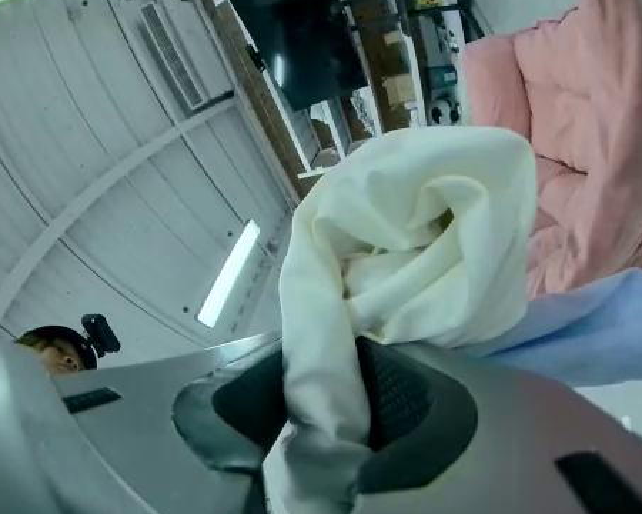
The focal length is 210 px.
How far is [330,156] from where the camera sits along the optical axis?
266.8 cm

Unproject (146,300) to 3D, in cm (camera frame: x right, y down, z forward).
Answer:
(-153.1, 42.0, 161.9)

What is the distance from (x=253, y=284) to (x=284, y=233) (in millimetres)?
1003

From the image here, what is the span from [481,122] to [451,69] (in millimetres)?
1637

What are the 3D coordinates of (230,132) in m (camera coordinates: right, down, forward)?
(-1.275, -1.689, 2.551)

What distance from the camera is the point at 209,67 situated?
173.7 cm

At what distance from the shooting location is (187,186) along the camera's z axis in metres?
2.019

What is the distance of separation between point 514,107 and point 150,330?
2647 mm

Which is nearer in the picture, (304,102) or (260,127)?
(304,102)

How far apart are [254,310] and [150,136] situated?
7.496ft

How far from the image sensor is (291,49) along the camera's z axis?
1222 millimetres

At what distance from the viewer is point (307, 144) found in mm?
2357

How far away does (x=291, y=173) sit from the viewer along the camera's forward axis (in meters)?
3.202

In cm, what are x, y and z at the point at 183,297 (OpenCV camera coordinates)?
(-137.0, 43.2, 196.8)

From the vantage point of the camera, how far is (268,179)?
3377 mm

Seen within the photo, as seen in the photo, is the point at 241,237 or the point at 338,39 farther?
the point at 241,237

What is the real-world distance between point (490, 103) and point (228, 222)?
271.8 centimetres

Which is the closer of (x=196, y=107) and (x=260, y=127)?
(x=196, y=107)

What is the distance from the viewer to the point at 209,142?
2.252 m

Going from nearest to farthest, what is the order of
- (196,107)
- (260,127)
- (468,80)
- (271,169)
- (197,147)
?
(468,80) < (196,107) < (197,147) < (260,127) < (271,169)

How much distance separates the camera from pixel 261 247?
3168 millimetres

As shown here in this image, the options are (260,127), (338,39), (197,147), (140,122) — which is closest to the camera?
(338,39)

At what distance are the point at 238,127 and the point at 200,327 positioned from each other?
2684mm
